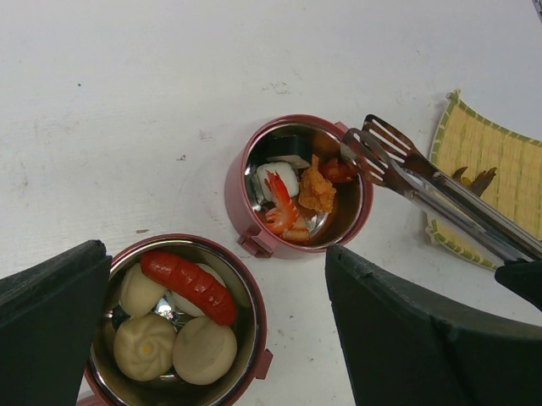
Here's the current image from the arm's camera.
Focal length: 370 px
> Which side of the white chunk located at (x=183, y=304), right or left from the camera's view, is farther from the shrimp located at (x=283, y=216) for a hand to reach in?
left
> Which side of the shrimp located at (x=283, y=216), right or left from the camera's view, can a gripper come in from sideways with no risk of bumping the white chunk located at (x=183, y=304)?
right
